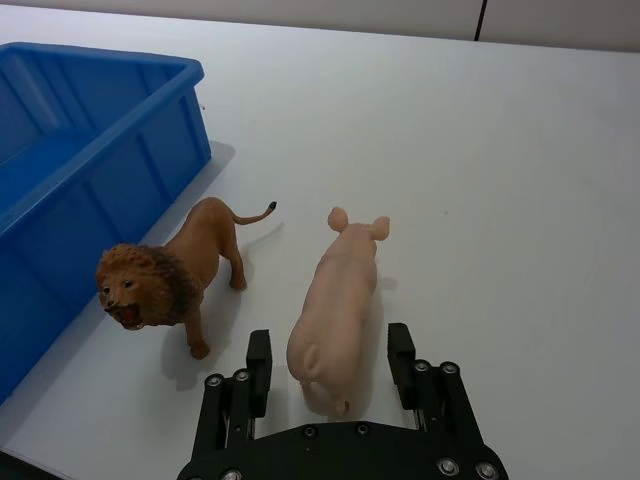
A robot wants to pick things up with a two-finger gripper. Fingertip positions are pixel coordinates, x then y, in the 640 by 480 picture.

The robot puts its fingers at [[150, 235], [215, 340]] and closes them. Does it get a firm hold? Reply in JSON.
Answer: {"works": true}

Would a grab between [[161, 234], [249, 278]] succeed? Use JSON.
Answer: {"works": true}

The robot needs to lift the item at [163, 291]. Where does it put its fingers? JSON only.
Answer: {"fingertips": [[139, 239], [259, 283]]}

